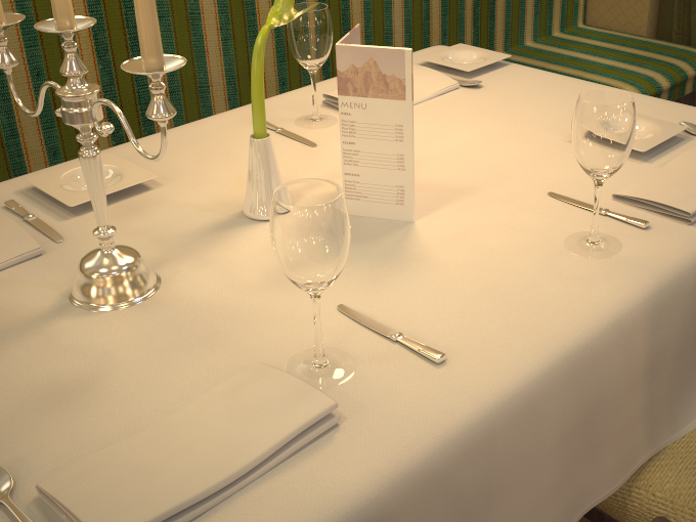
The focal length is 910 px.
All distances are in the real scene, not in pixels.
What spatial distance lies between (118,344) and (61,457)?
0.67 ft

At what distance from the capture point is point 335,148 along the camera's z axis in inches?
65.9

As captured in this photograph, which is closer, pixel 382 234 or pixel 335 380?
pixel 335 380

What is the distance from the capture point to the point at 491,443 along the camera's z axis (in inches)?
40.0

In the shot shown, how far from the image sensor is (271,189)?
1.41 meters

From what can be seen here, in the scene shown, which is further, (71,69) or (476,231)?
(476,231)

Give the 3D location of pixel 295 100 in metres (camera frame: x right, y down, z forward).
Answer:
(-0.11, -0.34, 1.92)

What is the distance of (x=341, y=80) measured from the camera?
133 cm

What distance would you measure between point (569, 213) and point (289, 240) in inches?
23.9

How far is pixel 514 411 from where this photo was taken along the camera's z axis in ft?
3.40

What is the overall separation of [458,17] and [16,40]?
1.65 m

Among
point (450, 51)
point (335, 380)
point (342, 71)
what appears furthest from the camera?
point (450, 51)

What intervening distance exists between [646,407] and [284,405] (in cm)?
56

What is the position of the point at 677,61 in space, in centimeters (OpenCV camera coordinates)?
(127, -77, 340)

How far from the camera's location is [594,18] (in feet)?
12.7

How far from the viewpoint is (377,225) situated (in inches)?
54.9

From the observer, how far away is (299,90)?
1.97 m

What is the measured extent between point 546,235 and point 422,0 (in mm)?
2007

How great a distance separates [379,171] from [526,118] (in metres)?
0.52

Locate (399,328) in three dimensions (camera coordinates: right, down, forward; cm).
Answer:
(7, 8, 115)

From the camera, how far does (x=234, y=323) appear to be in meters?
1.17

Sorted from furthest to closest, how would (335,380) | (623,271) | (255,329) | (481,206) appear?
(481,206) → (623,271) → (255,329) → (335,380)

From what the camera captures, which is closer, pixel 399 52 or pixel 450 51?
pixel 399 52
